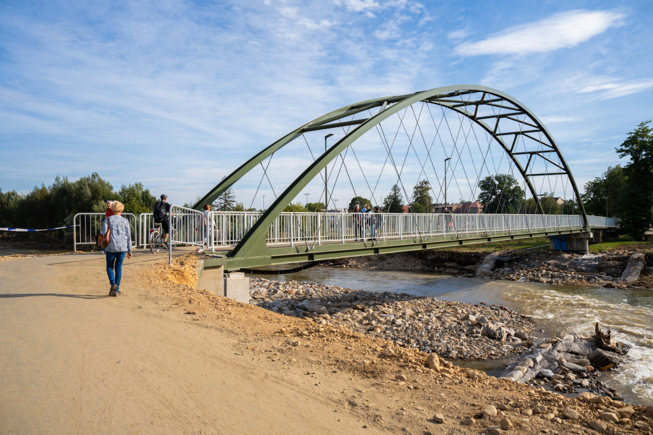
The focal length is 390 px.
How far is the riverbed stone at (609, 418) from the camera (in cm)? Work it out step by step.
Endpoints: (599, 415), (619, 419)
True size ≈ 19.6 cm
Apparent size = √((619 − 599)² + (419 − 415)²) = 20 px
Distance from the camera = focal length × true size ÷ apparent size = 390 × 19.6 ÷ 20 = 382.2 cm
